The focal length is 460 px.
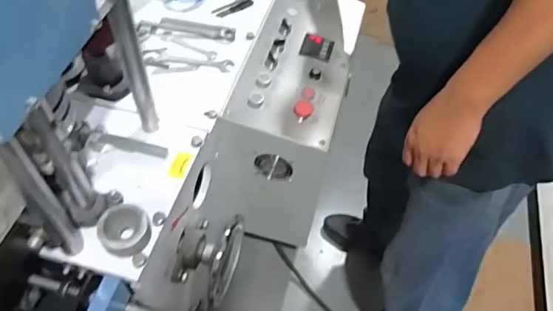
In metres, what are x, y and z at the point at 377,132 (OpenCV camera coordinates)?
(0.247, -0.055, 1.131)

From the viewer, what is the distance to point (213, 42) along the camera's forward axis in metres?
1.043

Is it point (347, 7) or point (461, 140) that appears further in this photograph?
point (347, 7)

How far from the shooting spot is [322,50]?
3.501 feet

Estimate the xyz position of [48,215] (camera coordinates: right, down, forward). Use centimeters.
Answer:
(-30.6, 8.1, 61.8)

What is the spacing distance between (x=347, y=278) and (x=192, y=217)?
723 millimetres

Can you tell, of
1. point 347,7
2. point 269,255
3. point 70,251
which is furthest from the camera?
point 269,255

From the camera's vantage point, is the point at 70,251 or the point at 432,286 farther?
the point at 432,286

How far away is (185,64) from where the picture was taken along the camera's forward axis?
0.997 metres

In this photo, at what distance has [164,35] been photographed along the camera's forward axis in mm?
1045

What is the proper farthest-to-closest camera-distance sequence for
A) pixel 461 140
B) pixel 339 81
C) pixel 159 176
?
pixel 339 81 > pixel 159 176 > pixel 461 140

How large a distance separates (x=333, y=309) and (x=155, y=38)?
3.200 ft

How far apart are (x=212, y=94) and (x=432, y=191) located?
0.470m

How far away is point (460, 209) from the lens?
0.748 meters

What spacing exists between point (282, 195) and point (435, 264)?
2.313 ft

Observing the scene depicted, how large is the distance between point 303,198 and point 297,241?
14.0cm

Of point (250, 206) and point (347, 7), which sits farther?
point (250, 206)

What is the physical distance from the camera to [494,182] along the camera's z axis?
697mm

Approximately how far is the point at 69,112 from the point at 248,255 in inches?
34.30

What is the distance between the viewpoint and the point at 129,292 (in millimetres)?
727

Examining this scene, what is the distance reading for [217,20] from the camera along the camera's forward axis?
1.090 metres

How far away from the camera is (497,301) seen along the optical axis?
135.9 centimetres

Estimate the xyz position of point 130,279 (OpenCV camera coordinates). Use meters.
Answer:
(-0.224, 0.190, 0.709)
